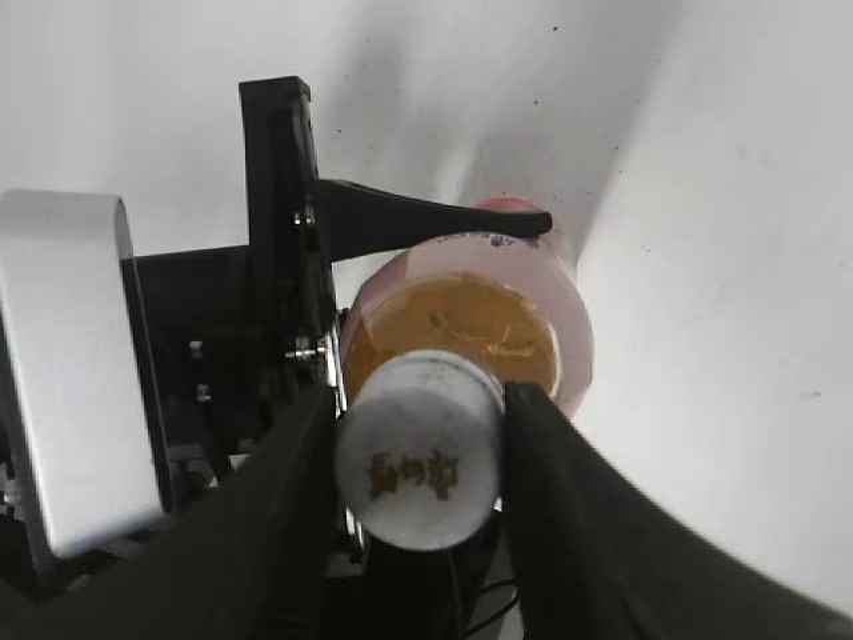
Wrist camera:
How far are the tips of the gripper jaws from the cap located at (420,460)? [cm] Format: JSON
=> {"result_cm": 2.2}
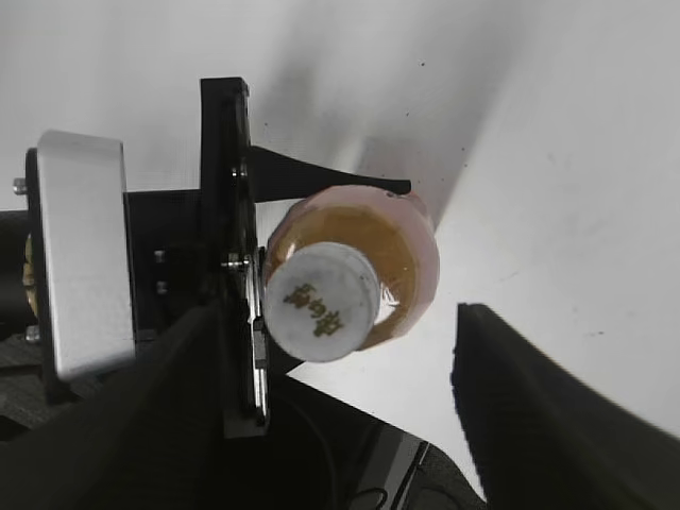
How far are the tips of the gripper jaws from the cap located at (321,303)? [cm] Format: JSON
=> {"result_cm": 1.1}
